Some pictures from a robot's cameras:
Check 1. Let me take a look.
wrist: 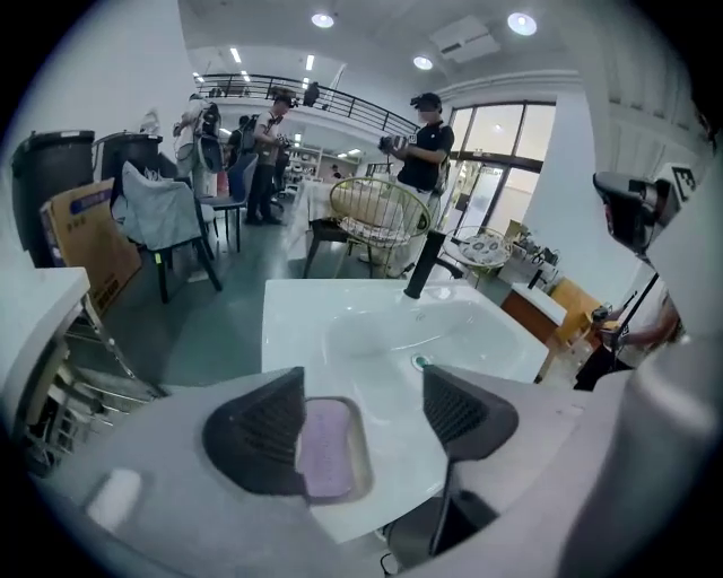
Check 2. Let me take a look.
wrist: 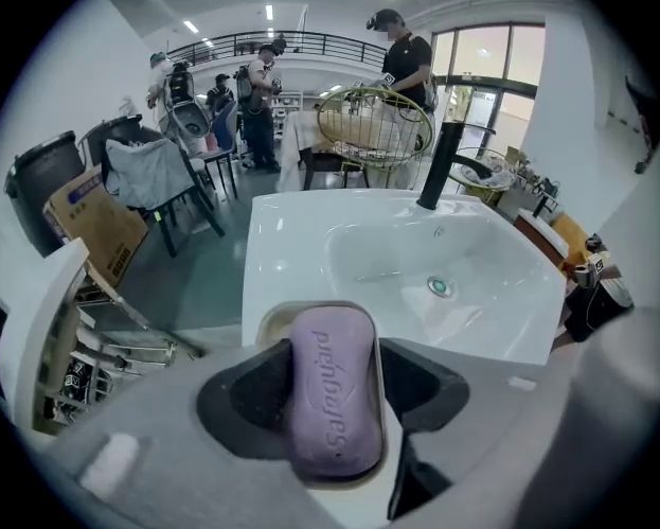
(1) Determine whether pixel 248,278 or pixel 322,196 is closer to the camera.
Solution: Pixel 248,278.
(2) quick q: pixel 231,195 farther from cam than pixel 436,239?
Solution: Yes.
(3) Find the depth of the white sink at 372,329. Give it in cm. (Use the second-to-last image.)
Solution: 36.0 cm.
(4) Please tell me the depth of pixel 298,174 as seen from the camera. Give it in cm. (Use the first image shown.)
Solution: 449.7 cm.
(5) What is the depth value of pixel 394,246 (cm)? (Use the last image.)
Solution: 28.2 cm.
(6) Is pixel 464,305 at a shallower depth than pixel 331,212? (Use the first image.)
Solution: Yes.
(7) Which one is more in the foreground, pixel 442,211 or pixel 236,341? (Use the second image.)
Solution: Pixel 442,211.
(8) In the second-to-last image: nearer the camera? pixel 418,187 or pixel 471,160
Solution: Pixel 418,187.
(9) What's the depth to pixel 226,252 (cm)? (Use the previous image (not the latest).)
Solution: 118.9 cm.
